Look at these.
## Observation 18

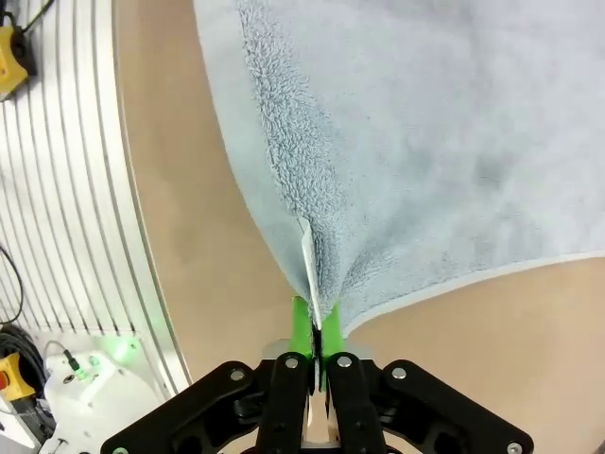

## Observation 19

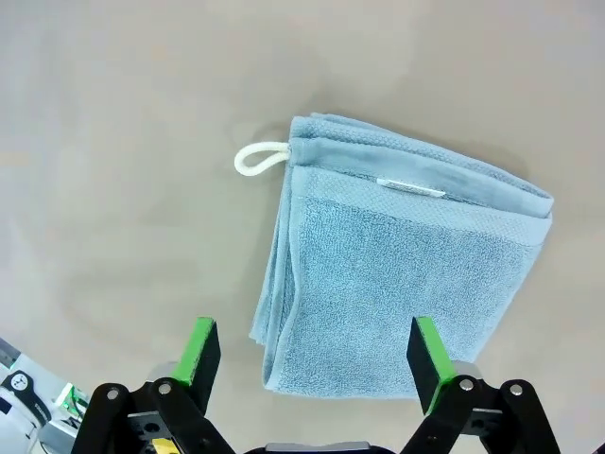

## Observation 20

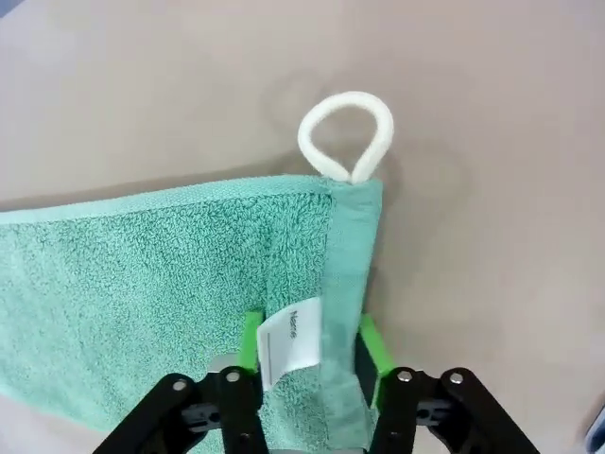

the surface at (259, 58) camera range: 12.3 cm
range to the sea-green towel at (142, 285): 15.4 cm
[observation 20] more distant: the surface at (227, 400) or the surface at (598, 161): the surface at (598, 161)
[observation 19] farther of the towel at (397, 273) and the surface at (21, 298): the surface at (21, 298)
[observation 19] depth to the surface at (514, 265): 20.4 cm
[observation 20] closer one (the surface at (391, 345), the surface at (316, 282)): the surface at (316, 282)
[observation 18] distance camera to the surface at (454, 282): 22.8 cm
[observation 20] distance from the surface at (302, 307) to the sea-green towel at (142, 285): 8.2 cm
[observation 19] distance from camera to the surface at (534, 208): 18.9 cm
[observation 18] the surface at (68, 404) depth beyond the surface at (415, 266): 13.5 cm
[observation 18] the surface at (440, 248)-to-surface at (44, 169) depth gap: 13.9 cm
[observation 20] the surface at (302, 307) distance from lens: 13.1 cm
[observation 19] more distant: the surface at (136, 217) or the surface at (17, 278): the surface at (17, 278)
